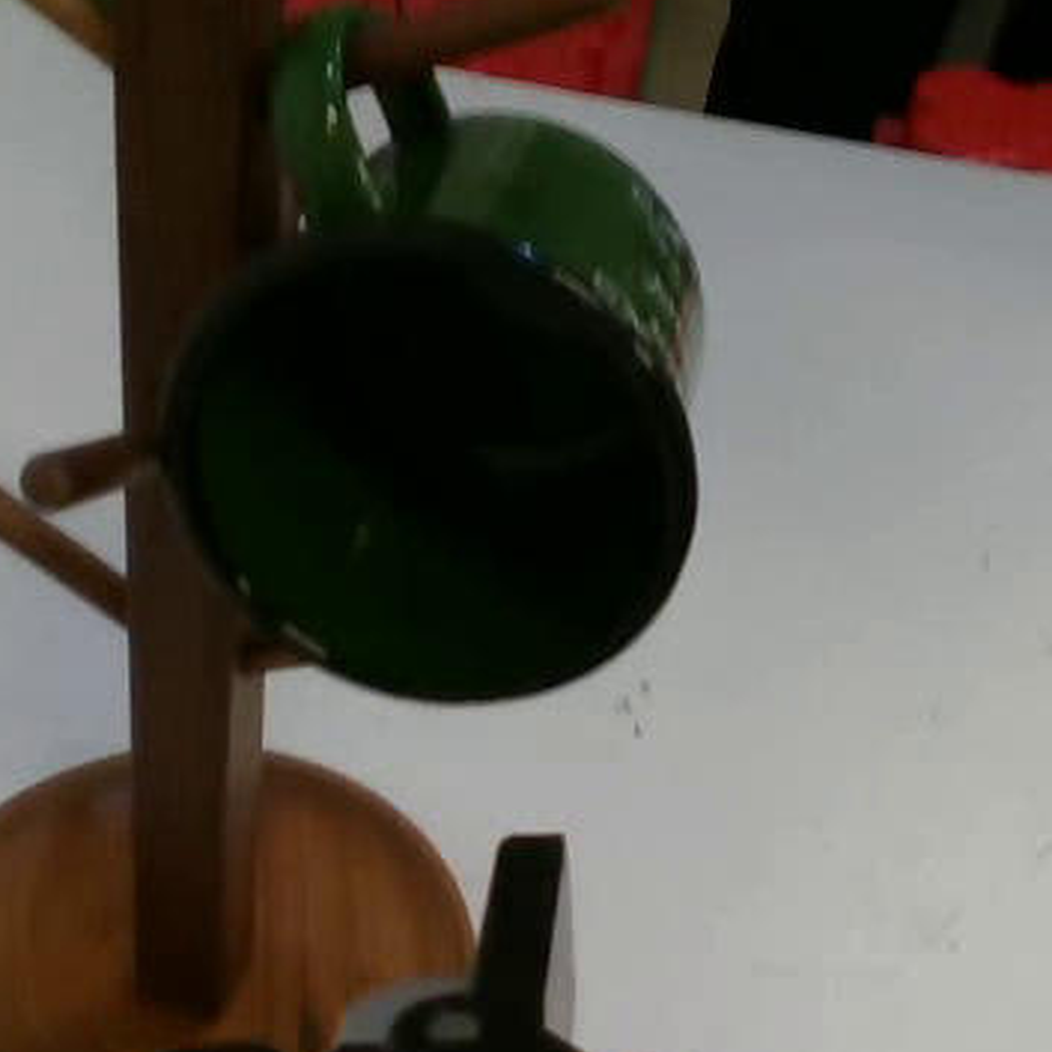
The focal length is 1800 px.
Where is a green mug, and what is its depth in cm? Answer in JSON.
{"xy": [430, 460], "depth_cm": 37.1}
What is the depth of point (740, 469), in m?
0.699
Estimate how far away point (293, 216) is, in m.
0.333
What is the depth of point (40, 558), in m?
0.374
